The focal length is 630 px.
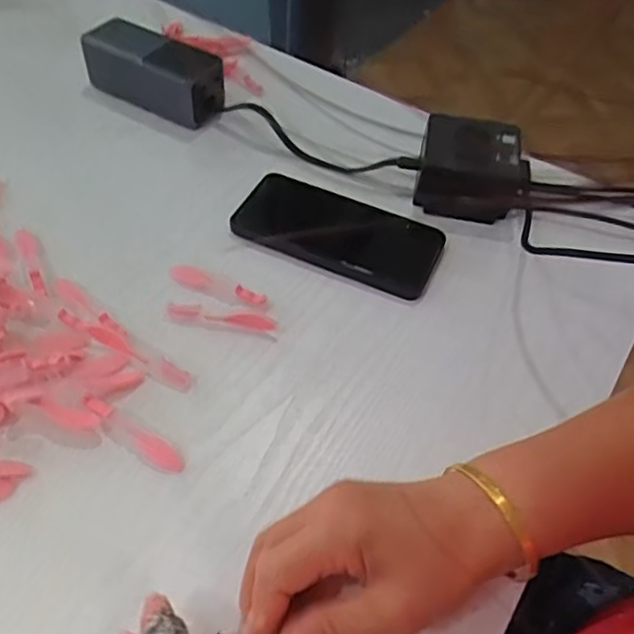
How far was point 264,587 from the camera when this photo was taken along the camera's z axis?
28.1 cm

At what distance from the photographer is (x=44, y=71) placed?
60.6 centimetres

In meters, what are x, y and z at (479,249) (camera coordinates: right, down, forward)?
(0.130, -0.054, 0.504)

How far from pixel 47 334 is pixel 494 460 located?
29.2cm

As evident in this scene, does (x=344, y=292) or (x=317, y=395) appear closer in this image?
(x=317, y=395)

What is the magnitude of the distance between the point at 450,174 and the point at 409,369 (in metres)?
0.18

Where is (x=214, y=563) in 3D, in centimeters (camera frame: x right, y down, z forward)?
(-5.4, 13.1, 33.4)

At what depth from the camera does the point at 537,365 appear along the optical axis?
436 millimetres

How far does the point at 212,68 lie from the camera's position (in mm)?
559

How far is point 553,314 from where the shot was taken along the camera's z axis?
0.47 metres

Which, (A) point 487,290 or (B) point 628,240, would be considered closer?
(A) point 487,290

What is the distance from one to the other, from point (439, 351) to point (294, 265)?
0.419 feet

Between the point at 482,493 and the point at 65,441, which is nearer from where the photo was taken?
the point at 482,493

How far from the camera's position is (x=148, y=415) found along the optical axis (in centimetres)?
38.5

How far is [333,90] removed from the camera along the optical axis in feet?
2.22

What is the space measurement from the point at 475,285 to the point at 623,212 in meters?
0.17

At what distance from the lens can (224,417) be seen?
39.4 centimetres

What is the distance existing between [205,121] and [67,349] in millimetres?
271

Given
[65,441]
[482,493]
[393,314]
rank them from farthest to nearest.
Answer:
[393,314] > [65,441] > [482,493]

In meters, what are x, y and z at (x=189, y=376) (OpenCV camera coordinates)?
(-0.082, 0.038, 0.404)

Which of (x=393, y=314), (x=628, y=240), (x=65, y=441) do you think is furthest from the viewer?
(x=628, y=240)

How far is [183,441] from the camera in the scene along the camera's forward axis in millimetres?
379

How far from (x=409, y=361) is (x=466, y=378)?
4.0 centimetres
